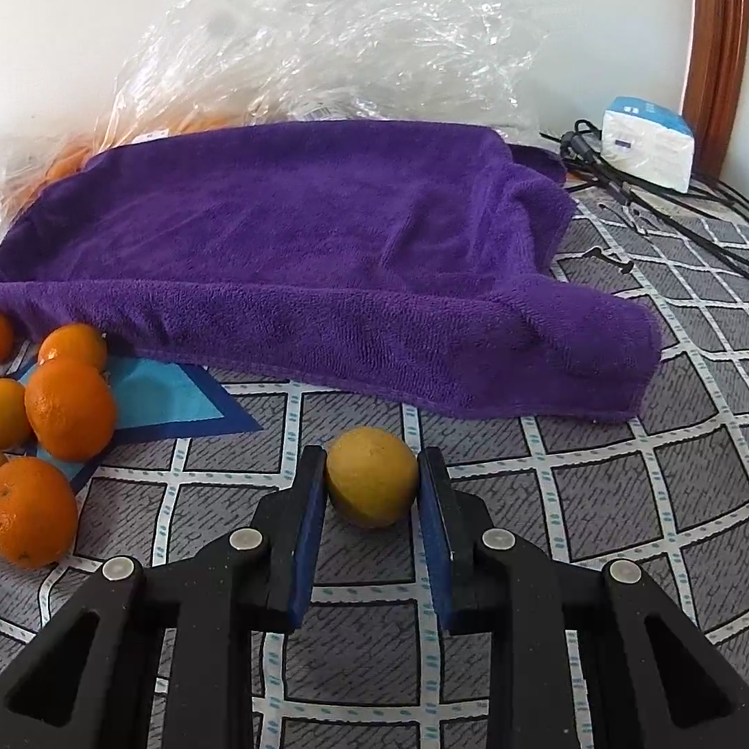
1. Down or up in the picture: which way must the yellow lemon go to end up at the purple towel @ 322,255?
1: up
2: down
1
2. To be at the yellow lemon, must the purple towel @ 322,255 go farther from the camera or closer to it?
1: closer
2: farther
1
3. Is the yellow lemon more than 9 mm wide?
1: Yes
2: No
1
